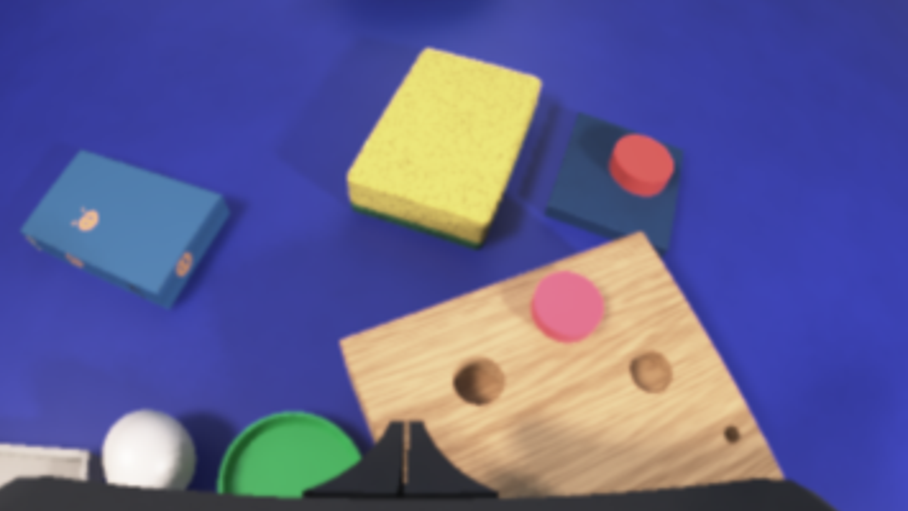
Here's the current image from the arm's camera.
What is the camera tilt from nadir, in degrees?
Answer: 32
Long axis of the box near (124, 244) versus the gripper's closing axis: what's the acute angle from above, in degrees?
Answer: 22
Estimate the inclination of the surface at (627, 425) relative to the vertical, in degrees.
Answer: 90
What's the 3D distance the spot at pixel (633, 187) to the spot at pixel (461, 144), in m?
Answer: 0.091
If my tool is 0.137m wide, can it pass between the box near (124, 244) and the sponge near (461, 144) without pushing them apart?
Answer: no
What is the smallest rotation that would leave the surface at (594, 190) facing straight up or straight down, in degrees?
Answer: 0
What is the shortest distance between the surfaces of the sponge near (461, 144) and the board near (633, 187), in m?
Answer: 0.023
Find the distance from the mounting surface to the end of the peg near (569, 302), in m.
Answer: 0.007
